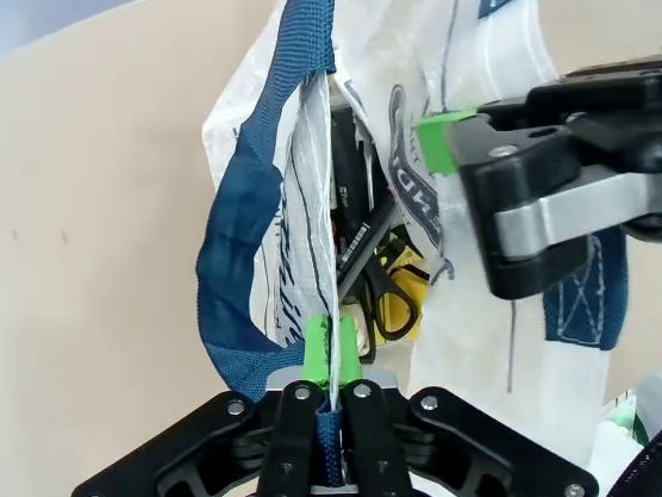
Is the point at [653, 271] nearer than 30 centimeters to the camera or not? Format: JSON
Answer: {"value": false}
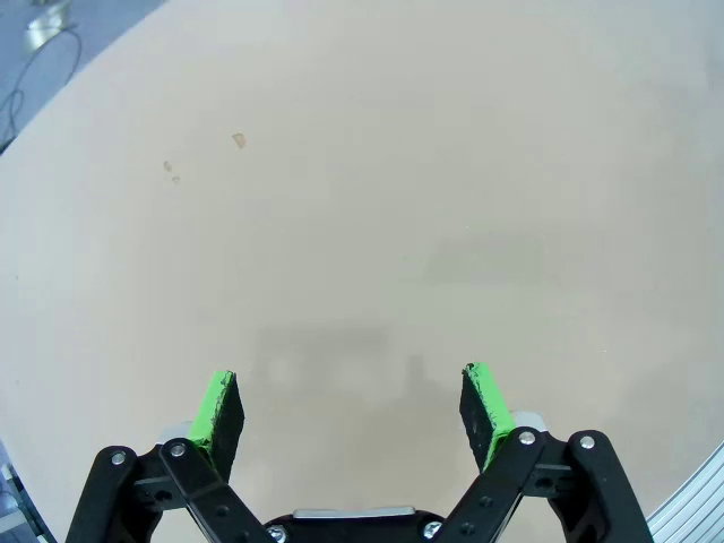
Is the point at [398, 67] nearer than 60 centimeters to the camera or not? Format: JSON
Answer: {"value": true}
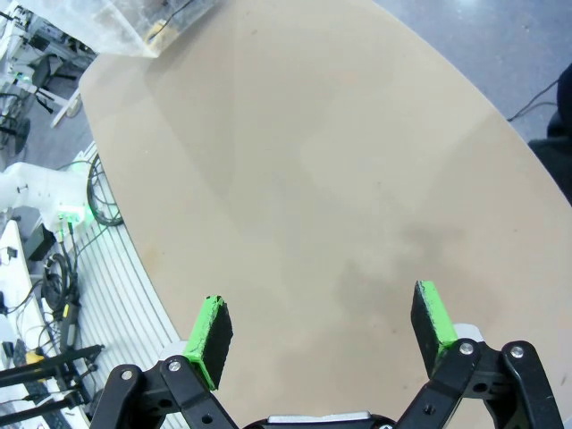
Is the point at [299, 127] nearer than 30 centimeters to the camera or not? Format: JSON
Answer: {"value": false}
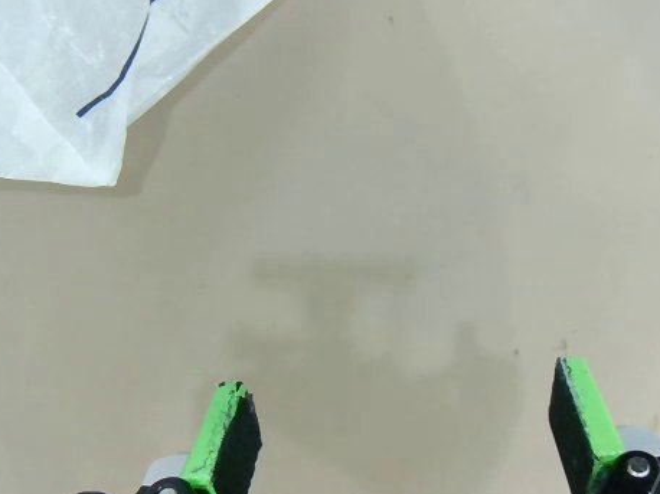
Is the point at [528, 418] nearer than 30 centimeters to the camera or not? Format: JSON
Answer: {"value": true}
